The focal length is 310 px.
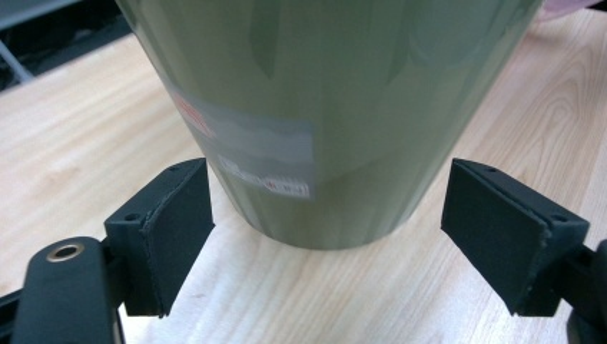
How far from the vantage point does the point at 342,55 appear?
91 mm

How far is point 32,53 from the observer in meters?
1.591

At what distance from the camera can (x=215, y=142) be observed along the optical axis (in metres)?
0.139

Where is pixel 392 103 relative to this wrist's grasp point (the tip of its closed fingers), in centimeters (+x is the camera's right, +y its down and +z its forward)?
(2.1, -3.1, -0.6)

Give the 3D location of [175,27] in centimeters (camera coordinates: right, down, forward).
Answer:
(-4.0, -4.4, 9.5)

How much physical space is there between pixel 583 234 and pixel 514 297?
0.068 ft

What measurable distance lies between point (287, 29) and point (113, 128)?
0.908 feet

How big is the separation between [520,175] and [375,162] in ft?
0.568

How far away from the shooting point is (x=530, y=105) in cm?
28.9

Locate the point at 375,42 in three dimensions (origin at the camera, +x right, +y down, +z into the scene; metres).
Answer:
(0.021, -0.037, 0.088)

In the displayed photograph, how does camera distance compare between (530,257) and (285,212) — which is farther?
(285,212)

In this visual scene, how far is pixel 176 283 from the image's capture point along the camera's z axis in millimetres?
82

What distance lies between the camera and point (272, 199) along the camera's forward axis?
16.2 centimetres

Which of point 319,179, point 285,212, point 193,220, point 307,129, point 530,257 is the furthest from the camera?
point 285,212

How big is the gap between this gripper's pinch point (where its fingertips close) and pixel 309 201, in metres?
0.042

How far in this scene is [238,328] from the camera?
0.177 m

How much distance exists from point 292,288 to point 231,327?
4.1 centimetres

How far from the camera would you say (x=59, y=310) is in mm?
50

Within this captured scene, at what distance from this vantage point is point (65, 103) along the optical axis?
12.89 inches

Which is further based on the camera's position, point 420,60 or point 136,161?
point 136,161

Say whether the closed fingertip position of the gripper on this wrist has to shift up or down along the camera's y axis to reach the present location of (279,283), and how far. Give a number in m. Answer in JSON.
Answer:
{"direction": "down", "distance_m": 0.061}

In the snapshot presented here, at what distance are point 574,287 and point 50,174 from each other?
0.338 meters

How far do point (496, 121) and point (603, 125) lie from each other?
3.42 inches

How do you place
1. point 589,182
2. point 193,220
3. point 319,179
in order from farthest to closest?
point 589,182 > point 319,179 > point 193,220

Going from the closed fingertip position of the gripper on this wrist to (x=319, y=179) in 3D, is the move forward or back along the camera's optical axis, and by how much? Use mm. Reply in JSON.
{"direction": "forward", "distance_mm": 26}

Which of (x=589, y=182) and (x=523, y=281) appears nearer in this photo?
(x=523, y=281)

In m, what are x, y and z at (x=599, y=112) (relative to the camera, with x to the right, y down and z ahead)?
(0.267, -0.054, 0.278)
